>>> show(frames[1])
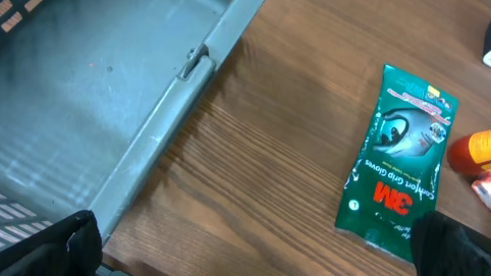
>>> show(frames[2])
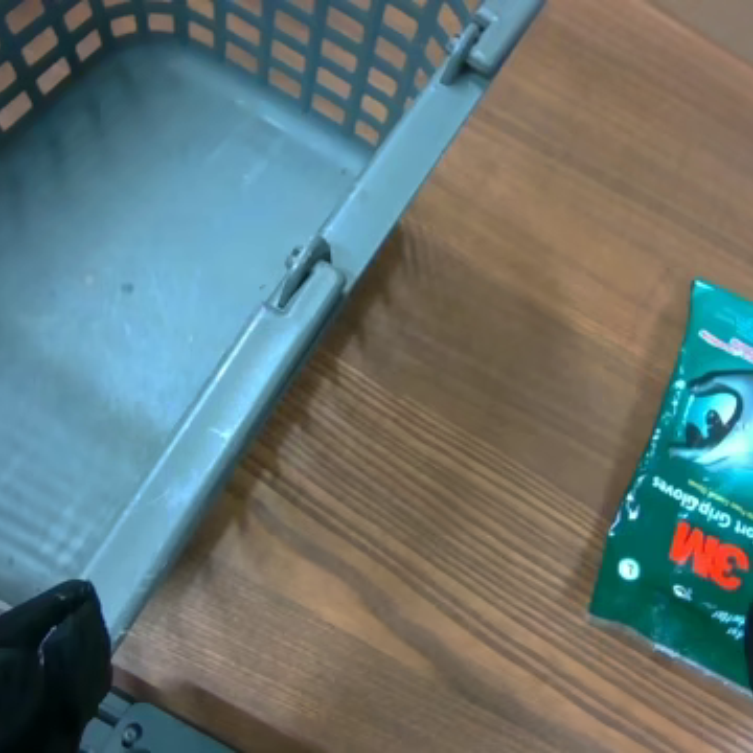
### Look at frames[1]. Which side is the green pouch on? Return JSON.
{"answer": "right"}

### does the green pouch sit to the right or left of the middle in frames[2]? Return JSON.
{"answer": "right"}

